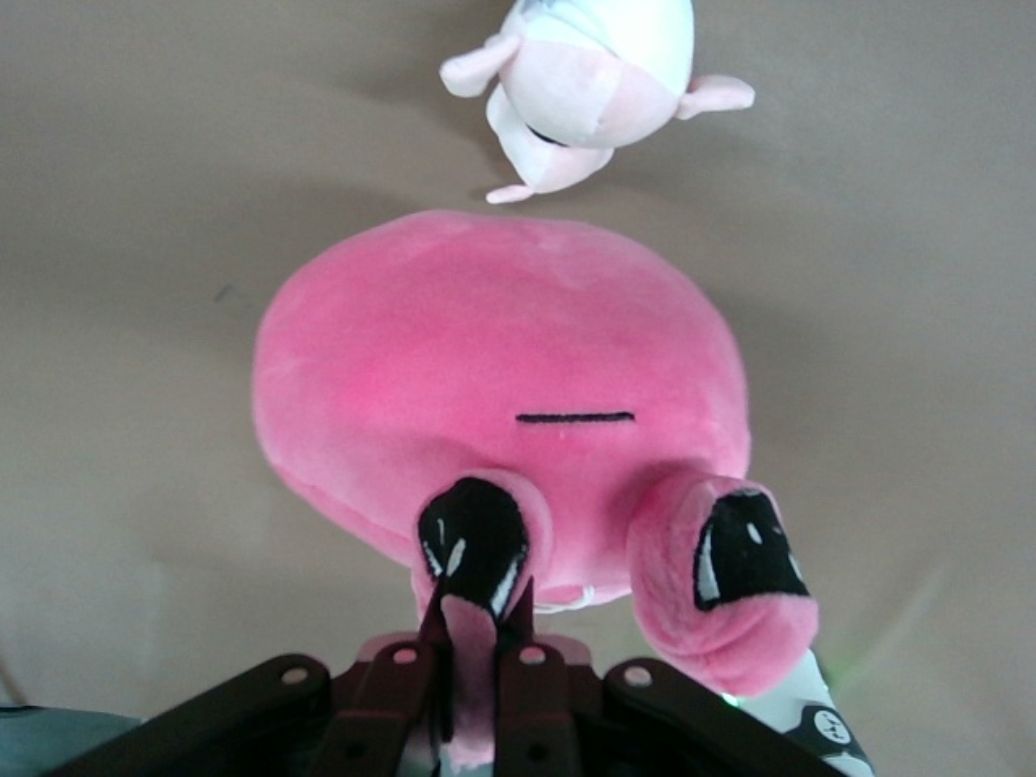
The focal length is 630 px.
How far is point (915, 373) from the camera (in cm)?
58.7
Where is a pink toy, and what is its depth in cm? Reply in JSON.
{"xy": [505, 397], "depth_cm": 17.4}
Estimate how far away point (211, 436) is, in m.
0.540
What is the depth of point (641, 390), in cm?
17.6
